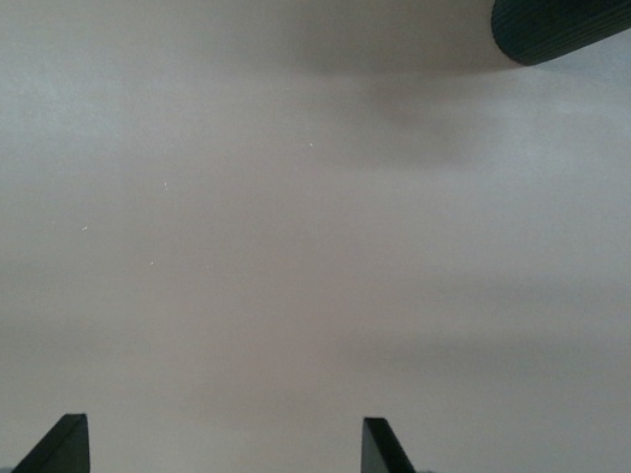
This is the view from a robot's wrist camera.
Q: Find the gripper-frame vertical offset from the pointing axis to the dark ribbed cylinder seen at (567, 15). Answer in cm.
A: 22.7 cm up
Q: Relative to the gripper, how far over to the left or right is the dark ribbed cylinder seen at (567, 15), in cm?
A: 25.3 cm to the right
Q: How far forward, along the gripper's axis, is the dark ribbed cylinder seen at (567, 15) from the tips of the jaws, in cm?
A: Approximately 22.2 cm
